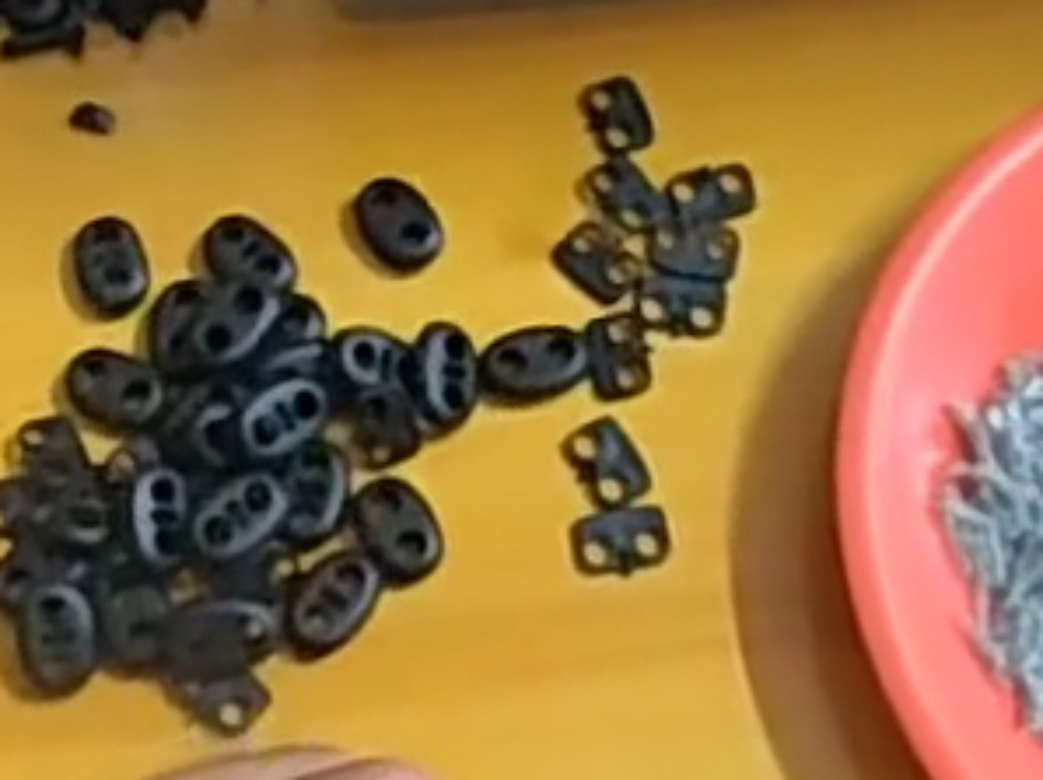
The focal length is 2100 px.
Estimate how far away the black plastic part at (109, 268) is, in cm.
43.9
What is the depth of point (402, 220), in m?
0.44
